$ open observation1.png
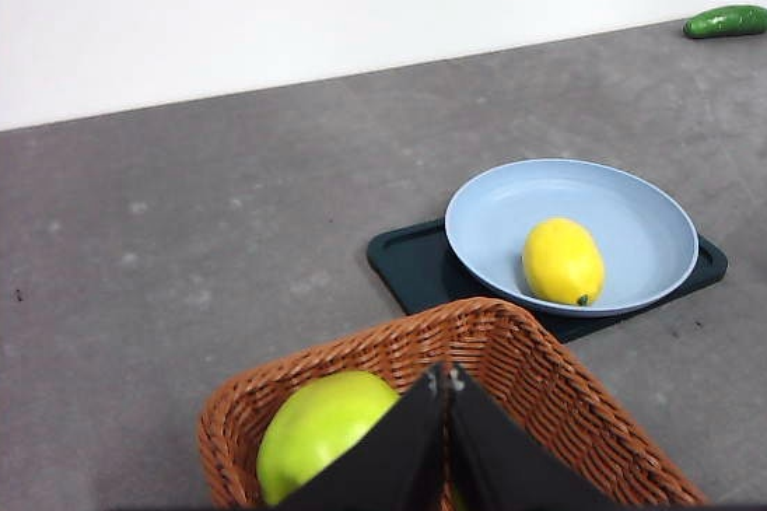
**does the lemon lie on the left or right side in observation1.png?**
right

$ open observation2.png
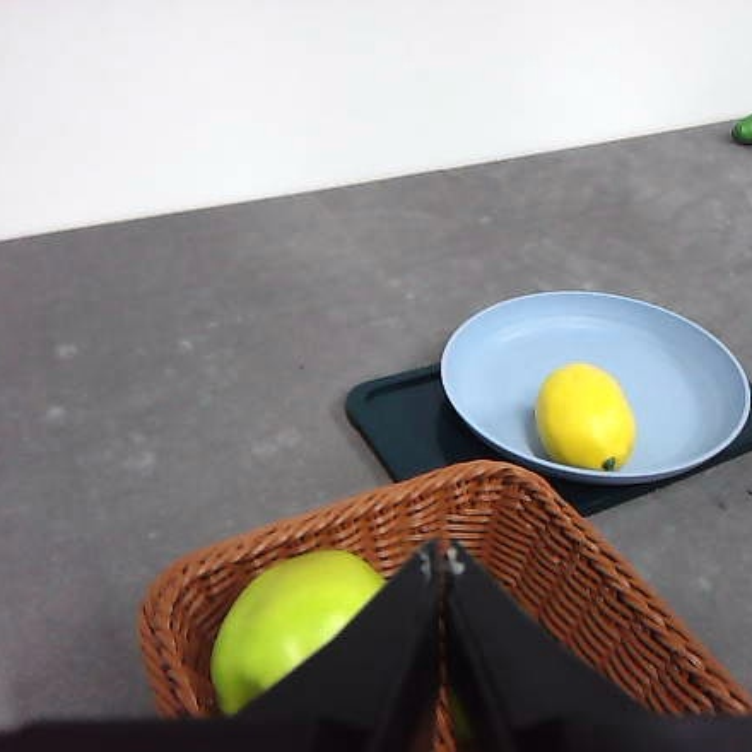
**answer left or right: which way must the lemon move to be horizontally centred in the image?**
left

